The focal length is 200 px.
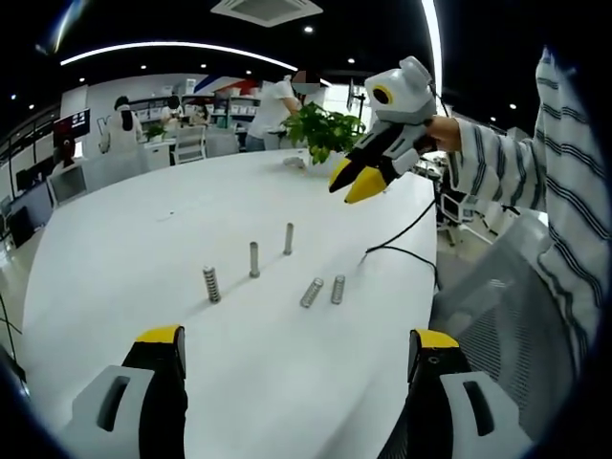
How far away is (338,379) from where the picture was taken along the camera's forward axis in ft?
0.58

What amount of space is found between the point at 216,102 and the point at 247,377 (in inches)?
186.04

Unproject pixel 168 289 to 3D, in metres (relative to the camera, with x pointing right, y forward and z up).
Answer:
(-0.197, 0.248, -0.076)

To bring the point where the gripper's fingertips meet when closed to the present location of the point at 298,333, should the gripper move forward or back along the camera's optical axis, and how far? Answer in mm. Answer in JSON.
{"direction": "forward", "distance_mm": 113}

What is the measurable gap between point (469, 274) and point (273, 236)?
386mm

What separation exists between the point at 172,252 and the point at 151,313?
0.456 feet

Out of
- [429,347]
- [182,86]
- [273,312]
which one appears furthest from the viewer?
[182,86]

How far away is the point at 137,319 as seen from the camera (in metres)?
0.19

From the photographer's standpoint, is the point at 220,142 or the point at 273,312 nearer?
the point at 273,312

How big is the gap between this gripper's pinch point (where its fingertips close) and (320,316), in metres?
0.15

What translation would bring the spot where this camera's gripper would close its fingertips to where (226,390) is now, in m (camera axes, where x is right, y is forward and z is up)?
(-0.079, 0.036, -0.096)

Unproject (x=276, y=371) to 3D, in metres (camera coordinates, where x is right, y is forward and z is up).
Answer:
(-0.025, 0.181, -0.142)

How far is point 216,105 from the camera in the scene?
11.143 feet

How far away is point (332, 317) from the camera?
10.00 inches

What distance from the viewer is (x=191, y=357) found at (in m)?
0.17

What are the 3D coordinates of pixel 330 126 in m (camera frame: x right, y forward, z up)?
(0.119, 0.718, 0.448)

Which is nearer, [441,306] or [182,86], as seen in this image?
[441,306]

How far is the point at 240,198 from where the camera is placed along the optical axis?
56.3cm

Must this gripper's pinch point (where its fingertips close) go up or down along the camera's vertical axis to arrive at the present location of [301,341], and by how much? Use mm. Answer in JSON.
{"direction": "down", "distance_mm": 65}

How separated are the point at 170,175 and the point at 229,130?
2.22m

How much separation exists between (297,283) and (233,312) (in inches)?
4.23

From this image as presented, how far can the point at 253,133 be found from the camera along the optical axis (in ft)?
4.79

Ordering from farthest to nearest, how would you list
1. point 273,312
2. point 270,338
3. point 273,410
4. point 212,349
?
point 273,312 > point 270,338 > point 212,349 > point 273,410

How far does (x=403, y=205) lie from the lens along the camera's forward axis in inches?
28.02

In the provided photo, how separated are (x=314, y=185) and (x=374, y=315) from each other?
0.59 m

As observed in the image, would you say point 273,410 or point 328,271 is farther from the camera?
point 328,271

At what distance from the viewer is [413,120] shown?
0.17m
